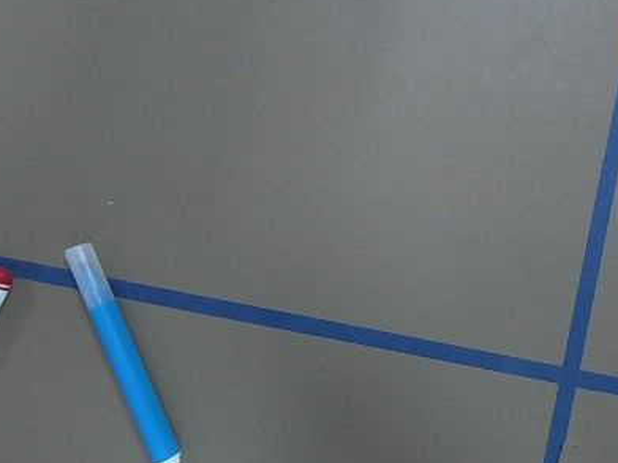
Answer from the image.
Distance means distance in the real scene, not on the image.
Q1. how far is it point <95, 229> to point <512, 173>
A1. 24.1 cm

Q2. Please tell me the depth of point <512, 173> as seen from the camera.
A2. 41.4 cm

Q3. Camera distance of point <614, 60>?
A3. 41.3 cm

